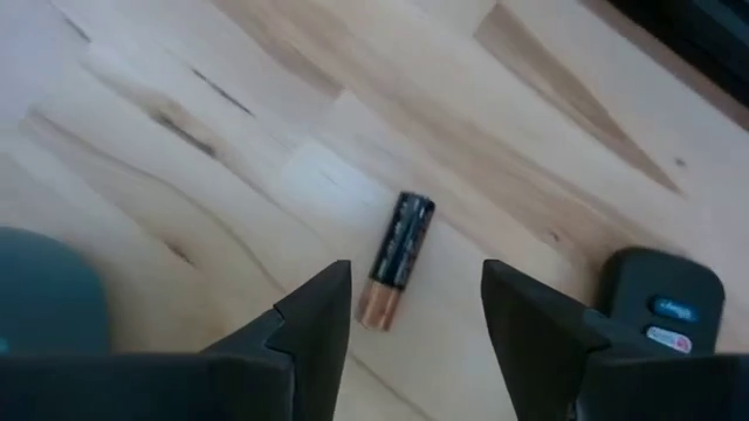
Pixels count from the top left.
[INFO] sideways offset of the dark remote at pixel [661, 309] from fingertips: 82 mm right.
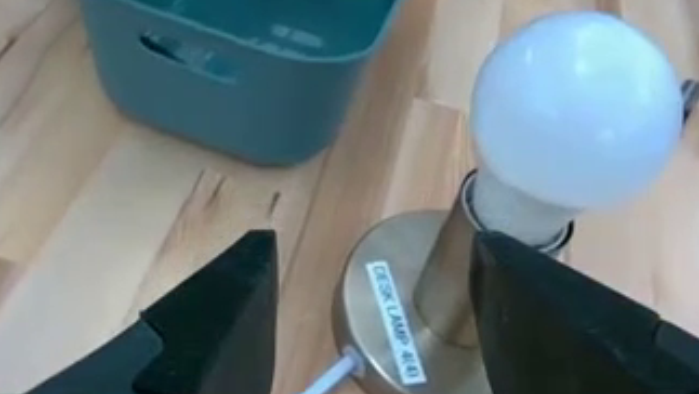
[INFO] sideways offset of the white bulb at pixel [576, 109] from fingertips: 60 mm right.
